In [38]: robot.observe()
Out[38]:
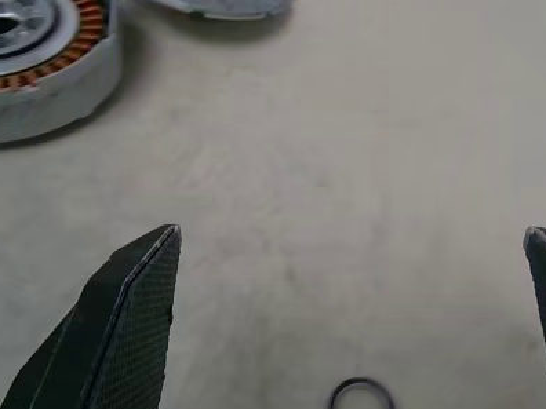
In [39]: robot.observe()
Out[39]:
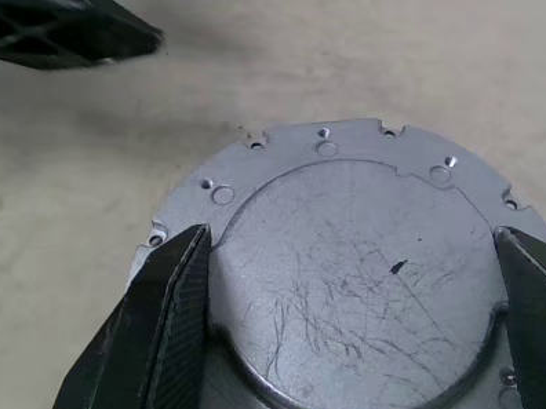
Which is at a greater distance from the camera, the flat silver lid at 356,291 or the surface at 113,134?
Farther: the surface at 113,134

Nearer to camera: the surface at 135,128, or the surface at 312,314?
That would be the surface at 312,314.

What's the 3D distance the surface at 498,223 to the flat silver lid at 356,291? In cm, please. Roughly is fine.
I get 3 centimetres.

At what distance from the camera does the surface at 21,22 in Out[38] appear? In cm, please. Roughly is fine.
Approximately 20 centimetres.

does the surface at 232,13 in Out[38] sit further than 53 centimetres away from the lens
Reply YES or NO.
NO

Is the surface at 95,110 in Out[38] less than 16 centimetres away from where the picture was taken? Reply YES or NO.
NO

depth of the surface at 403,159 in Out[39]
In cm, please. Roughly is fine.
The depth is 12 centimetres.

